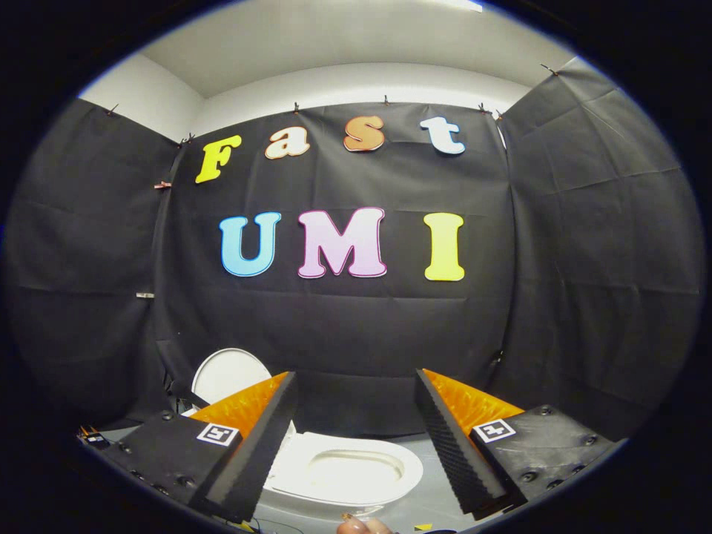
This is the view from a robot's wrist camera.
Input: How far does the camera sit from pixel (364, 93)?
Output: Depth: 102.8 centimeters.
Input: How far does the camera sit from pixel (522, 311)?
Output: Depth: 77.0 centimeters.
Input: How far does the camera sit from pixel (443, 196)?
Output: Depth: 90.1 centimeters.
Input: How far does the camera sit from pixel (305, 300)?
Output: Depth: 96.7 centimeters.
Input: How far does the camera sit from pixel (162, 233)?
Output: Depth: 104.6 centimeters.
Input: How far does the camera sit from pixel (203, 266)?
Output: Depth: 104.0 centimeters.
